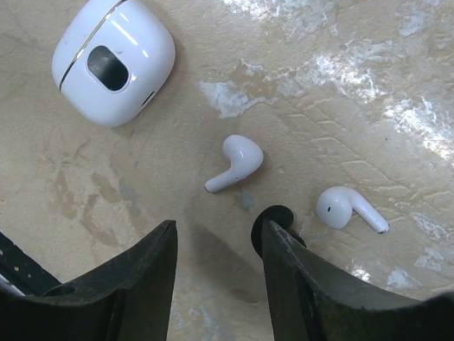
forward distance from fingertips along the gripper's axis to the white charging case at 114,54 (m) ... 0.046
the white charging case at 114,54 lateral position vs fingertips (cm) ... 4.2 to the left
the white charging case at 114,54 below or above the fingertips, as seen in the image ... above
